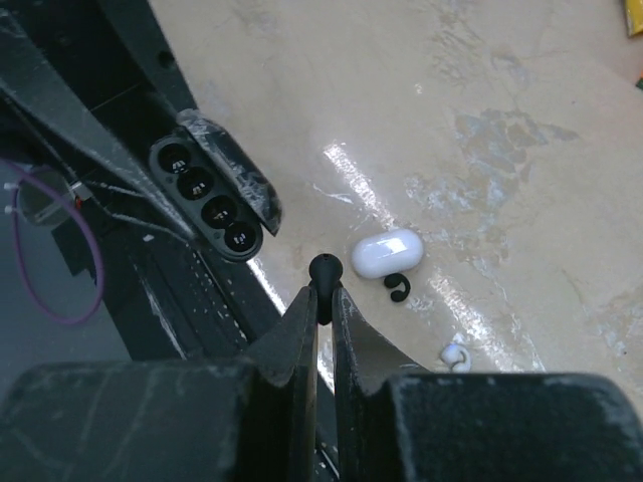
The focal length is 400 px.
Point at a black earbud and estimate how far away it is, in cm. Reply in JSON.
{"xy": [394, 280], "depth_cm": 36.8}
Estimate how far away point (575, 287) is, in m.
0.35
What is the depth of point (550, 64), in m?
0.40
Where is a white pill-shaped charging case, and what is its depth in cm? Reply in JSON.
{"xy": [394, 251], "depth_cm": 36.0}
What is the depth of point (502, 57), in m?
0.41
